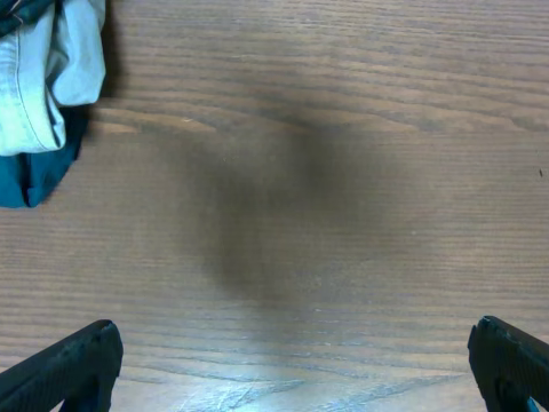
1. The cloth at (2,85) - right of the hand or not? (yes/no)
no
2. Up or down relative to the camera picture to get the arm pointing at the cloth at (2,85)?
up
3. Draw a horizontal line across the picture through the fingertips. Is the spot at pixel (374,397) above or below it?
below
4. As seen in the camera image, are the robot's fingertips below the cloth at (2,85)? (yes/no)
yes
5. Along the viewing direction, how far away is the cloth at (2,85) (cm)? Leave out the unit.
22.2
